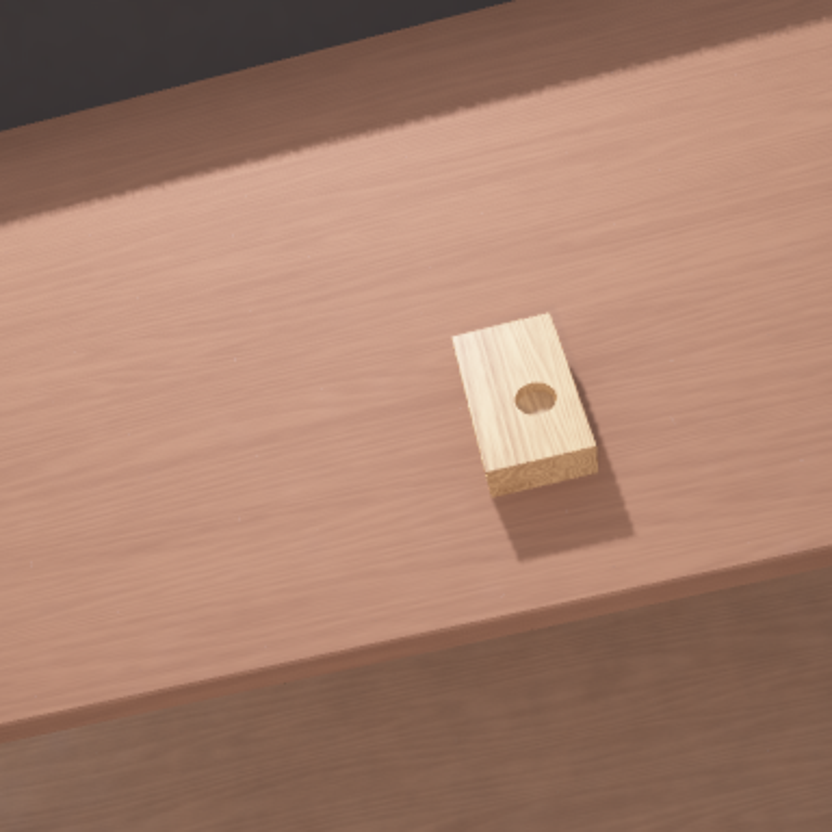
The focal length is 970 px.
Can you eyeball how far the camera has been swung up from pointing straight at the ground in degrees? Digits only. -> 39
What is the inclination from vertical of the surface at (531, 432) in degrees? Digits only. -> 90
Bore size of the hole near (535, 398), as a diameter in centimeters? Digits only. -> 3.2
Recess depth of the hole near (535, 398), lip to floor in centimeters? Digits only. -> 1.2
